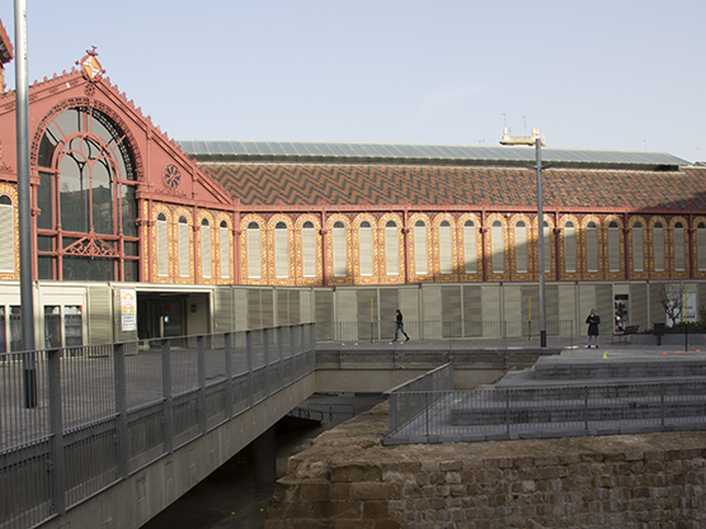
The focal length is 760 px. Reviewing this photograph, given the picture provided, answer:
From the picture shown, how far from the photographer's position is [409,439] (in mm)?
16002

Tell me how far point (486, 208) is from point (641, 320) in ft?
33.3

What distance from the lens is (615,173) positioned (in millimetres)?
46656

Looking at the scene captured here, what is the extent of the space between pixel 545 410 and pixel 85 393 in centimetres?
1098

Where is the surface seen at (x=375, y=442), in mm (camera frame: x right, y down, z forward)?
(469, 3779, 16150)

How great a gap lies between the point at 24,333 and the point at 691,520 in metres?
13.3

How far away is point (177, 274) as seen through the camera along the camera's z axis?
33.1m

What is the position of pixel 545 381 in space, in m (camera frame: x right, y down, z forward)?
(5.49, 3.34, 21.87)

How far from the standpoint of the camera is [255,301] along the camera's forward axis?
35180 mm

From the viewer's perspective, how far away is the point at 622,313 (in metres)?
40.1

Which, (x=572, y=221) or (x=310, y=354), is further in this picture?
(x=572, y=221)

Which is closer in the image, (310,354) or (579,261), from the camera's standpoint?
(310,354)

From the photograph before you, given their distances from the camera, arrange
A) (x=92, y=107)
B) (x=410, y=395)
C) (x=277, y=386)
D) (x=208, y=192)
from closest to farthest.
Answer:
1. (x=410, y=395)
2. (x=277, y=386)
3. (x=92, y=107)
4. (x=208, y=192)

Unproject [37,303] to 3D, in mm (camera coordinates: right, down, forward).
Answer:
(-10639, 1328, 25235)

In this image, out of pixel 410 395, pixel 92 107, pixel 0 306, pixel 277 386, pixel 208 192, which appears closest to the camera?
pixel 410 395

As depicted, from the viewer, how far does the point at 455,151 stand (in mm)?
48496

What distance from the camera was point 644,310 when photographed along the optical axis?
4067 cm

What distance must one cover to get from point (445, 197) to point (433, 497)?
27484 mm

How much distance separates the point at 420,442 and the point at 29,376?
31.9ft

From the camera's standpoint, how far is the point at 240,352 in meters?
15.8

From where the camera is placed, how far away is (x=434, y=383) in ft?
63.0

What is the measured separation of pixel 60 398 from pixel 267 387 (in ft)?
34.2
